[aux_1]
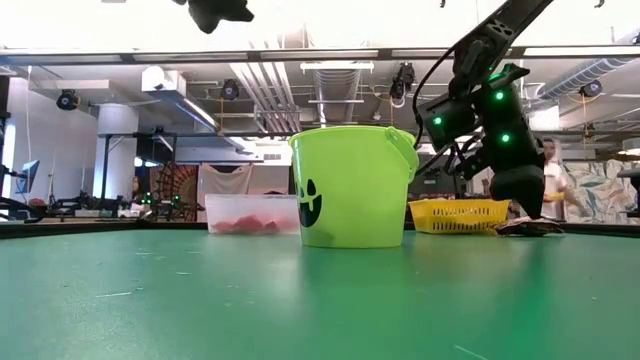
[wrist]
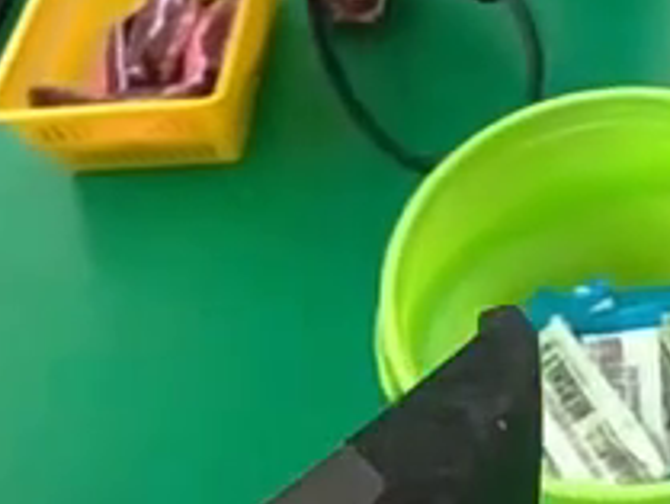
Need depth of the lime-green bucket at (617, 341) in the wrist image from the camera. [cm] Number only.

36.8

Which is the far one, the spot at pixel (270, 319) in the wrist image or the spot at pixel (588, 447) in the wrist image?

spot at pixel (270, 319) in the wrist image

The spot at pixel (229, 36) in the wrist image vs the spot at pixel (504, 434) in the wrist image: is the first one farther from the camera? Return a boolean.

True

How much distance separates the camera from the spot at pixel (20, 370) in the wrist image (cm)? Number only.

48.7

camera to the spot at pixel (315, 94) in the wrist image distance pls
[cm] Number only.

54.2

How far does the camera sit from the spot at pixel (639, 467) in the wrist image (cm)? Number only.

34.8

